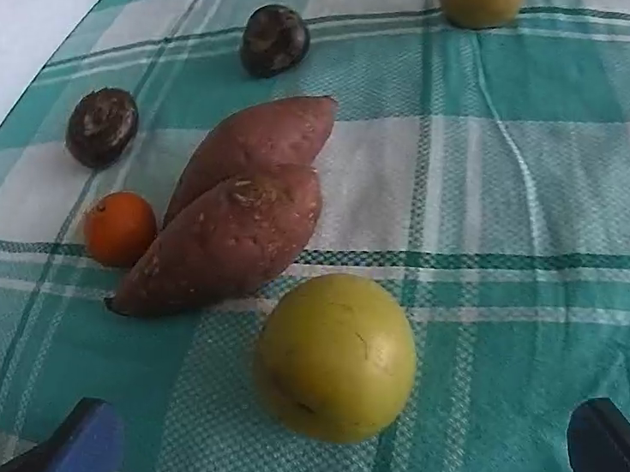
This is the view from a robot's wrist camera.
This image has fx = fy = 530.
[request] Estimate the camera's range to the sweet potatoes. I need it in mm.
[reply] Roughly 176 mm from the viewpoint.
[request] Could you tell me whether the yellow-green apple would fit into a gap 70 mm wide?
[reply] yep
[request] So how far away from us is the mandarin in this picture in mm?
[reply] 211 mm from the camera.
